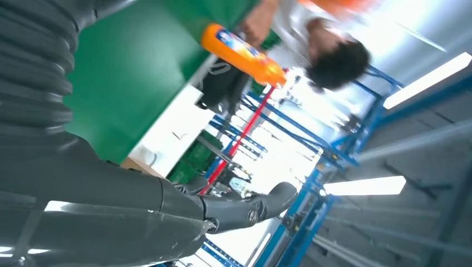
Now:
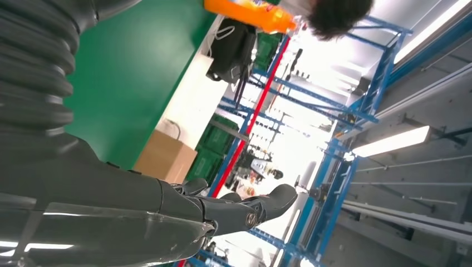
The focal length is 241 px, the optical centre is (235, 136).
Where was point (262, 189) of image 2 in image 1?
hidden
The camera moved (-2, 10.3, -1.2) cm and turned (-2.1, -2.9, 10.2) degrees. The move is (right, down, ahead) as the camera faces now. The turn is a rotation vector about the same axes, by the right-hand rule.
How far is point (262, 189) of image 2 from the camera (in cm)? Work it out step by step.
Match in image 1: hidden, so can't triangulate
Depth: about 311.0 cm
